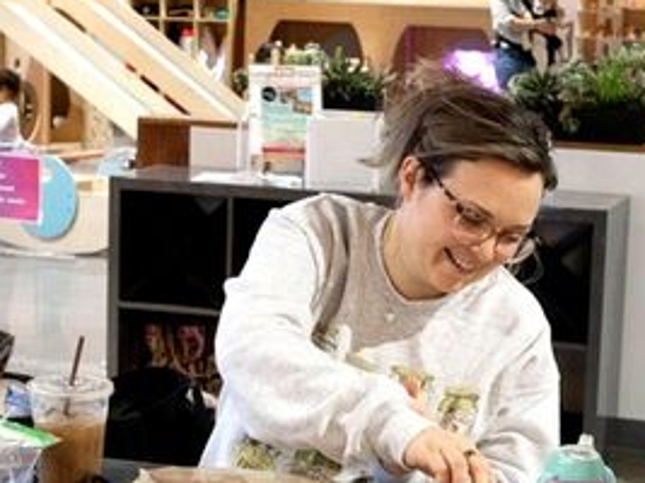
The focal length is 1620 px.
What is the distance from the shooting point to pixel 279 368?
6.97ft

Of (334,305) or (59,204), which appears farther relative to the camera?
(59,204)

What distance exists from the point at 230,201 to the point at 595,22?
723 centimetres

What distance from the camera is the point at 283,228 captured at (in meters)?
2.31

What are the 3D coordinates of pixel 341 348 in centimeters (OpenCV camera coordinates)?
(3, 15, 226)

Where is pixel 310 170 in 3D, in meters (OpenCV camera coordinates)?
(-0.03, -0.20, 4.58)

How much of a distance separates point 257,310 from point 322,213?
213 millimetres

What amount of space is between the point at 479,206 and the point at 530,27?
649 cm

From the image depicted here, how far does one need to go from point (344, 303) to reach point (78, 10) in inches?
286

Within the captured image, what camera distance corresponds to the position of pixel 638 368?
16.4ft

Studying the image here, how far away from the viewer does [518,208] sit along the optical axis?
2.17 m

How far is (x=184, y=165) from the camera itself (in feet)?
16.7

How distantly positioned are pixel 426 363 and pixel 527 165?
12.5 inches

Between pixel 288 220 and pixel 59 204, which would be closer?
pixel 288 220

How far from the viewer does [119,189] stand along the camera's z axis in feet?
15.7

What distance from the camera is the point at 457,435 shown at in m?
2.02

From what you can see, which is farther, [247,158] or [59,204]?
[59,204]

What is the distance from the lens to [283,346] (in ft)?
7.02

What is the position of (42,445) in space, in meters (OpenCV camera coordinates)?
(-0.33, 0.24, 1.88)

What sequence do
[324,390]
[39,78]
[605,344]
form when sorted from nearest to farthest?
[324,390] < [605,344] < [39,78]

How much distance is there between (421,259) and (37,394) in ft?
1.95

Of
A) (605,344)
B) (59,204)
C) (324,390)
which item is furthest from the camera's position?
(59,204)

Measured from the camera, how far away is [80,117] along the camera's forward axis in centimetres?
1061
